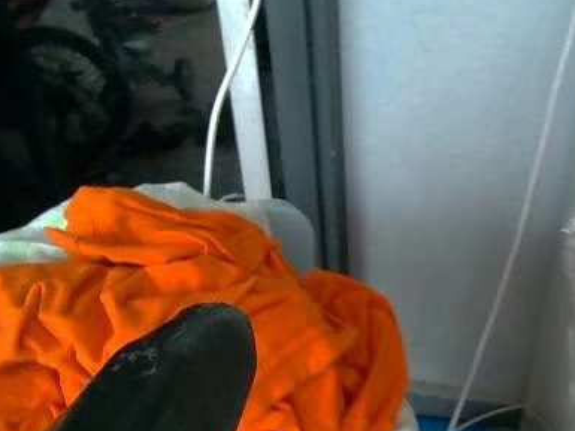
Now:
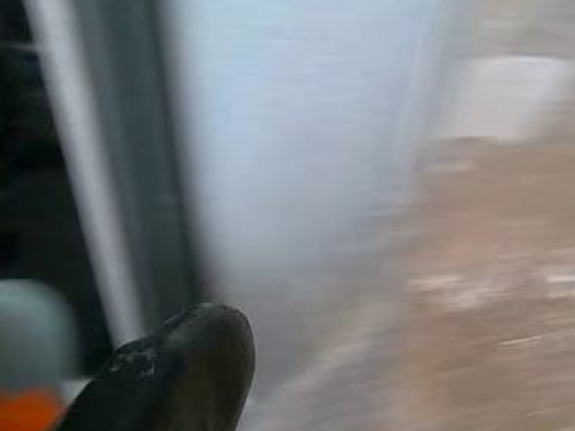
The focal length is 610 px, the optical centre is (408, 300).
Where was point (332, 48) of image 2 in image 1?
[471, 22]
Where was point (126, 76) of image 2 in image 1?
[306, 54]
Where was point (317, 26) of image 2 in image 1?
[459, 4]
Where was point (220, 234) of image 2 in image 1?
[366, 185]
